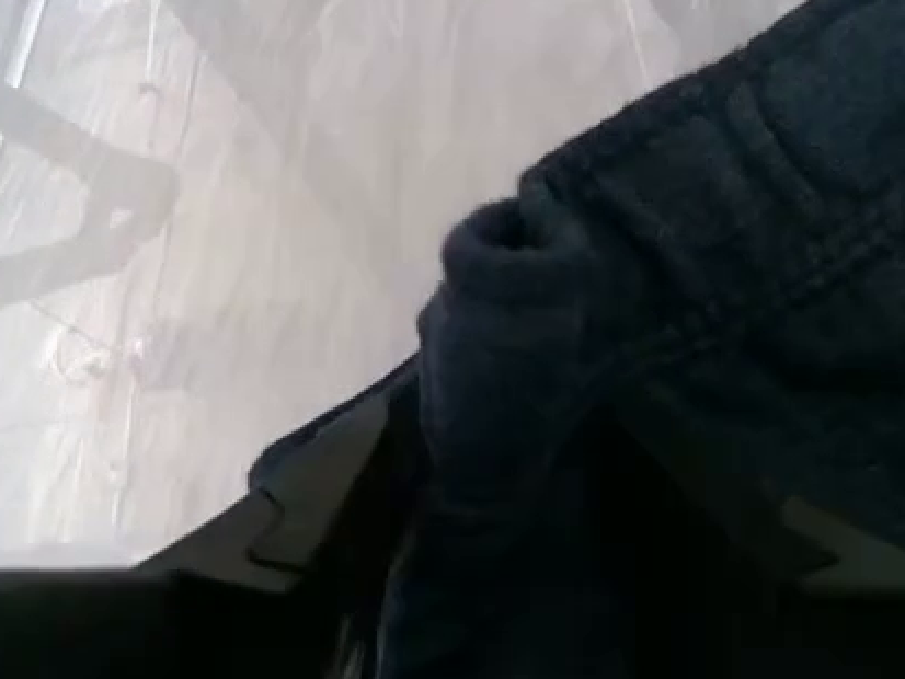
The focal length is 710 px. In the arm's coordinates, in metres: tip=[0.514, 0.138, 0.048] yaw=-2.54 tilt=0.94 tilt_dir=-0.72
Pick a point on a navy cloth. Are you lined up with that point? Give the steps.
Navy cloth: at (798, 272)
Spot straight below the gripper: (494, 429)
Offset right in the picture ≈ 0.049 m
Offset up in the picture ≈ 0.021 m
Picture right, in the arm's axes = (cos(yaw), sin(yaw)) = (cos(-2.54), sin(-2.54)) = (-0.824, -0.566)
Picture up, in the arm's axes = (-sin(yaw), cos(yaw)) = (0.566, -0.824)
Move = offset right * picture right + offset up * picture up = 0.049 * (-0.824, -0.566) + 0.021 * (0.566, -0.824) = (-0.028, -0.045) m
Target = tip + move = (0.514, 0.138) + (-0.028, -0.045) = (0.486, 0.093) m
Distance to move = sqrt((-0.028)^2 + (-0.045)^2) = 0.053 m
Lined up (within 0.02 m)? 0.053 >= 0.02, so no
